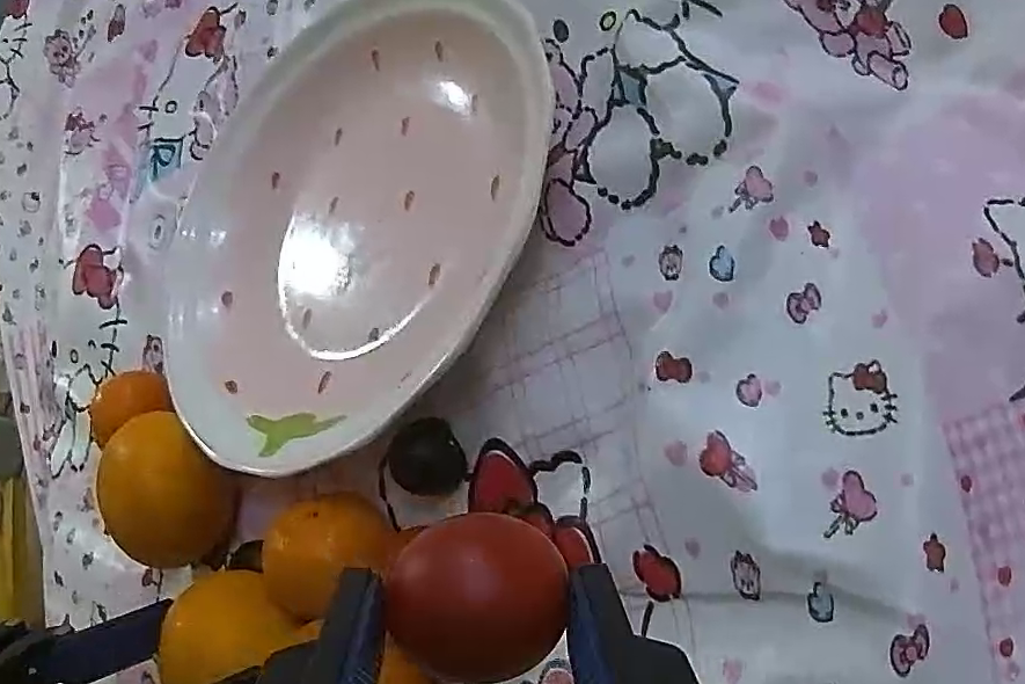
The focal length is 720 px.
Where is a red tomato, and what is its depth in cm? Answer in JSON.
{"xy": [476, 605], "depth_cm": 11.2}
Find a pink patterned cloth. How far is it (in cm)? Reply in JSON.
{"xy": [968, 217], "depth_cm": 13.2}
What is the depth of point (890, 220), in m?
0.147
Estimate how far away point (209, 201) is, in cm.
30.7
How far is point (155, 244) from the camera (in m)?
0.339
